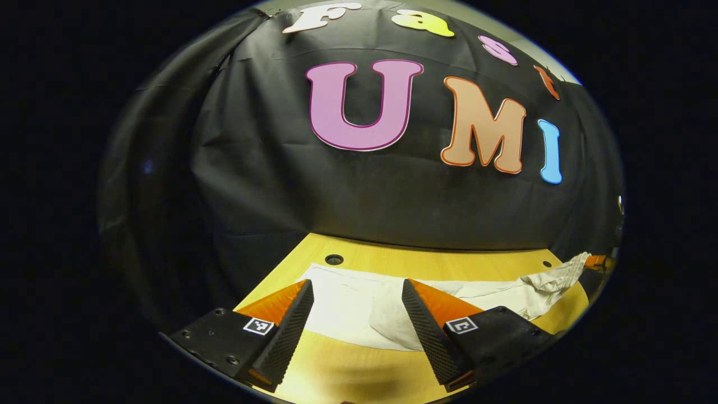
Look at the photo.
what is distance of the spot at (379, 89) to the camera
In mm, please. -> 378
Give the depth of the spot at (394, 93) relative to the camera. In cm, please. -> 37.2
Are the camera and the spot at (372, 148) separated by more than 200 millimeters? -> Yes.
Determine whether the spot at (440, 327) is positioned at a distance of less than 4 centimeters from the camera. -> No.
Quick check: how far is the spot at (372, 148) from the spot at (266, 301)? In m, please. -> 0.451
